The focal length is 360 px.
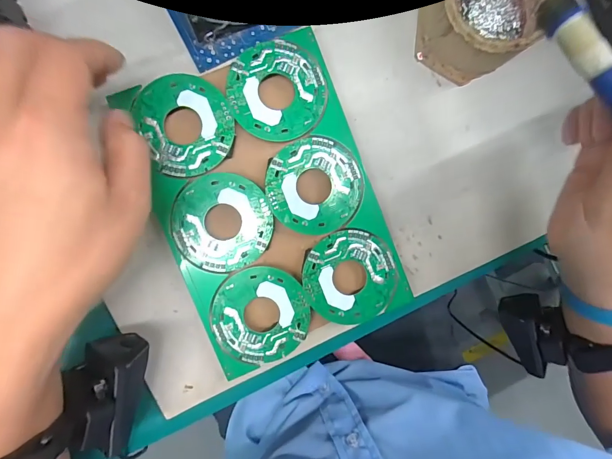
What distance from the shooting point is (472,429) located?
292mm

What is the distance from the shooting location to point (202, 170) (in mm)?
254

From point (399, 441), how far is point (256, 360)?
0.494ft

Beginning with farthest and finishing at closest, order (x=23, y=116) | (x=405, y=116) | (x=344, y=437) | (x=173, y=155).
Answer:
(x=344, y=437)
(x=405, y=116)
(x=173, y=155)
(x=23, y=116)

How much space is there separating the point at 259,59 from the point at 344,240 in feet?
0.465

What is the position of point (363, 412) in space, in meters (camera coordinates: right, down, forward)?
(0.055, 0.176, 0.345)

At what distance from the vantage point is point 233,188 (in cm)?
25.6

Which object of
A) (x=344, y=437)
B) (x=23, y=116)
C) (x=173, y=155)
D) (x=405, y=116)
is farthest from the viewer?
(x=344, y=437)

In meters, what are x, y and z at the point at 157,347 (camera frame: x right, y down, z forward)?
(-0.109, 0.087, 0.268)

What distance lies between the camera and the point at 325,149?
0.261 m

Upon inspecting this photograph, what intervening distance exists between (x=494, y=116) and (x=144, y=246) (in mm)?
286

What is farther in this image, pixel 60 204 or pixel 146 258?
pixel 146 258

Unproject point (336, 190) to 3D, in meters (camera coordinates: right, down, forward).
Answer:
(0.022, -0.029, 0.263)

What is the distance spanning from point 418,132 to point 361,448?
0.270 metres

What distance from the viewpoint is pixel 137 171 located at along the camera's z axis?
18.9 cm

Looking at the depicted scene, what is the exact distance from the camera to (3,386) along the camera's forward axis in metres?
0.150

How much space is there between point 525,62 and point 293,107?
0.187 m

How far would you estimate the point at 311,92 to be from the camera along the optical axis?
25.9 cm

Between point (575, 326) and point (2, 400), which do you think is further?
point (575, 326)

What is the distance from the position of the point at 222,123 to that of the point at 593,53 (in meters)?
0.218

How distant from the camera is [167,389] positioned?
0.269 meters

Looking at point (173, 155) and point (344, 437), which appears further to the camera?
point (344, 437)

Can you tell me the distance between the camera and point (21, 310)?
0.147 metres
